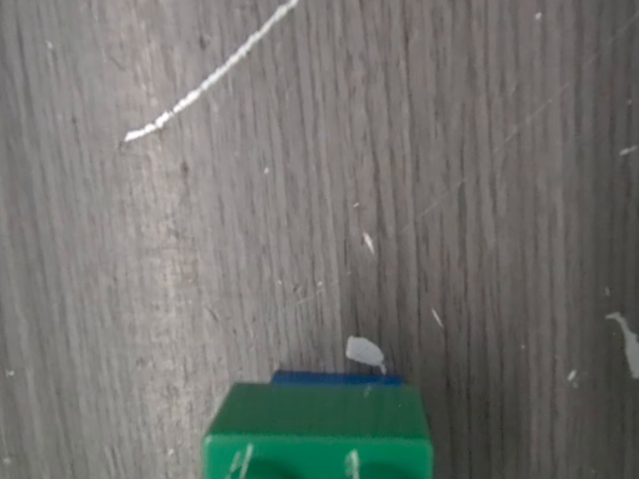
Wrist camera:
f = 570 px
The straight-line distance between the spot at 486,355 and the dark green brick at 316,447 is 0.066 metres.
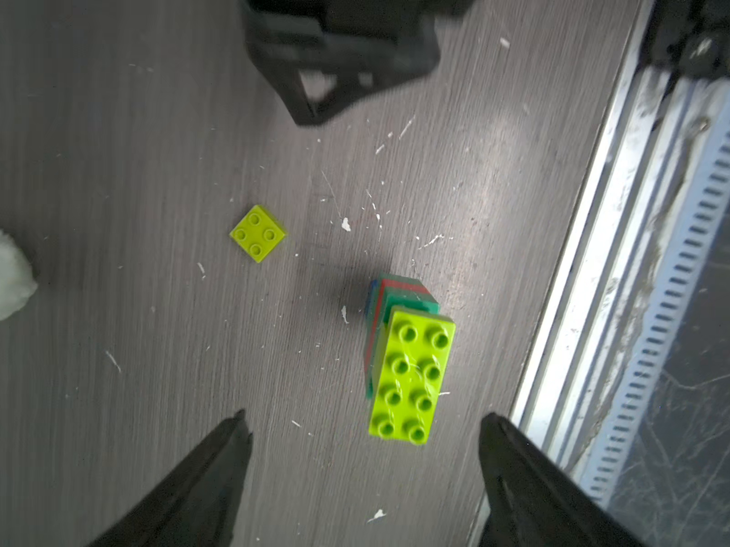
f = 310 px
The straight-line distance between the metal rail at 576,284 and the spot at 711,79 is 0.180 metres.
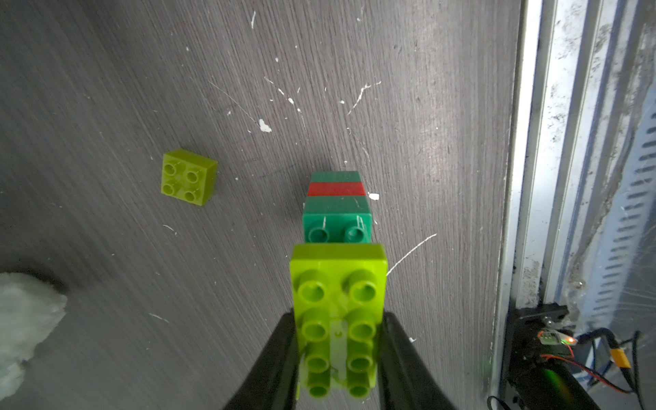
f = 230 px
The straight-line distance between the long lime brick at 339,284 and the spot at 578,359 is 0.352 metres.
